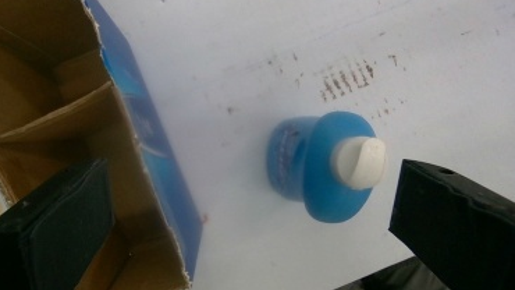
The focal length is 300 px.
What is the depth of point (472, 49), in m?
0.375
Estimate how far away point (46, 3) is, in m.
0.251
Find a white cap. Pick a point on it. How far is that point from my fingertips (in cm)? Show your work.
Where the fingertips would meet: pixel (245, 168), depth ~ 11.4 cm
White cap: pixel (358, 158), depth ~ 17.9 cm
Forward = object depth - fingertip depth = 17.9 - 11.4 = 6.5 cm
Right of the fingertips ~ 7.3 cm
Down from the fingertips ~ -0.1 cm
Total distance = sqrt(forward**2 + right**2 + down**2) = sqrt(6.5**2 + 7.3**2 + (-0.1)**2) = 9.8 cm
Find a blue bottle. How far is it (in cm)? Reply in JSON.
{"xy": [327, 159], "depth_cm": 19.9}
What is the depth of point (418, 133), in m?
0.376
